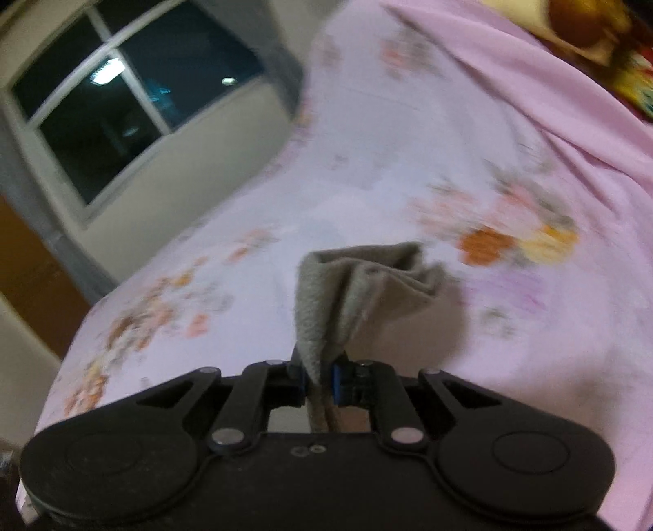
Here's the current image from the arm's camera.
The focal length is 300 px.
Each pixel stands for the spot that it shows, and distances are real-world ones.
how far apart the spot at <506, 362> and the spot at <526, 325>
Reply in plain English. That's roughly 0.037 metres.
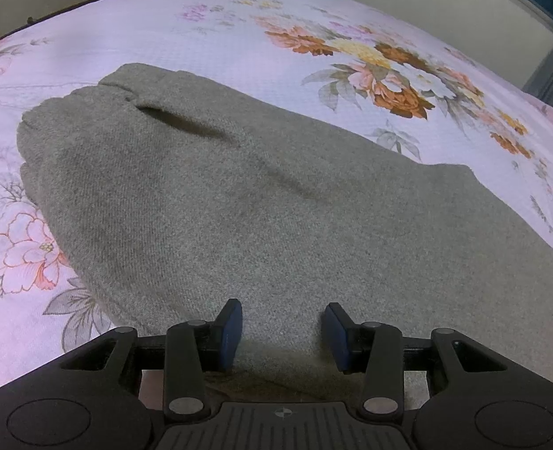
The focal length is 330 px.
how far apart the spot at <274, 341> and the spot at <134, 230>
Reply in plain English. That's roughly 0.084 metres.
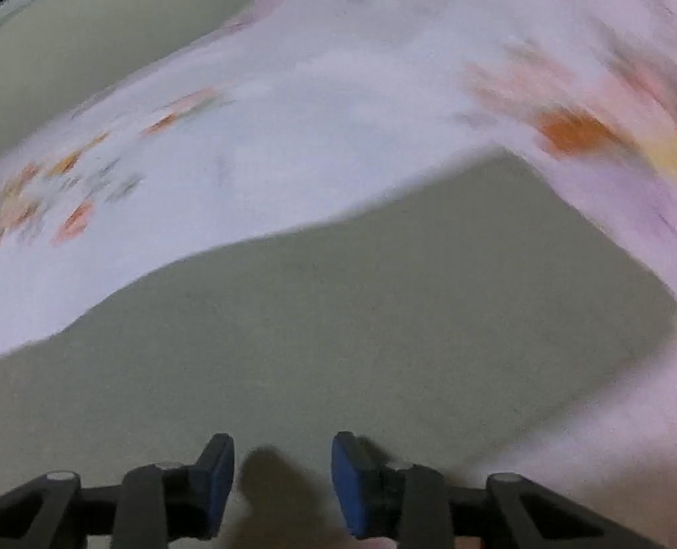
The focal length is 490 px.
how far apart the spot at <302, 479> and the spot at <441, 413>
Reply in plain English. That's roughly 0.054 metres.
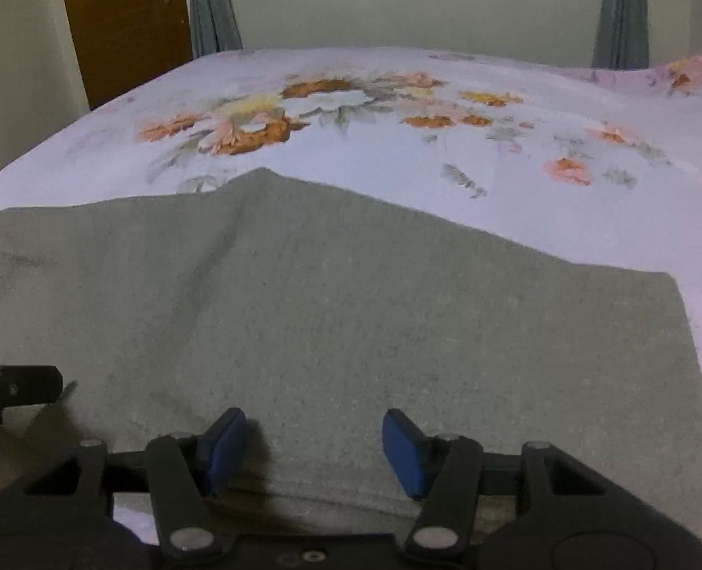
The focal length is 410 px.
how far apart the spot at <625, 389> and the spot at <425, 61>
Reply in plain English. That's roughly 0.879 metres.
